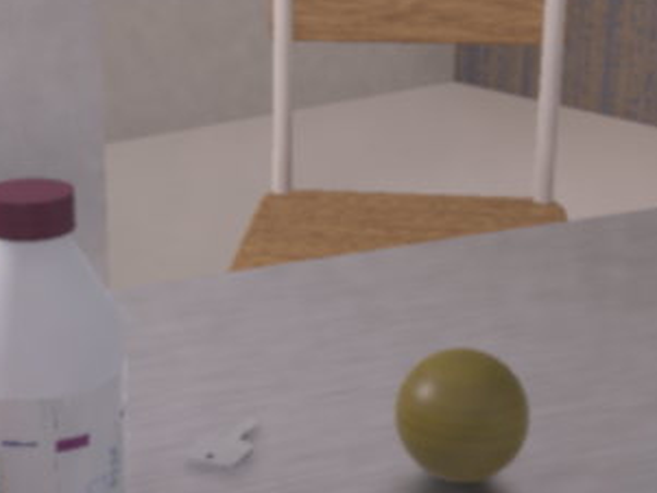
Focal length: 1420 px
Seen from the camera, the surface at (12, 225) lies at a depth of 446 mm.
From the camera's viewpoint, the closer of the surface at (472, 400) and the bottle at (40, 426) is the bottle at (40, 426).
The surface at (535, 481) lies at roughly 601 mm from the camera.
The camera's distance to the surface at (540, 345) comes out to 741 mm.
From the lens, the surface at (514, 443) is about 578 mm away.
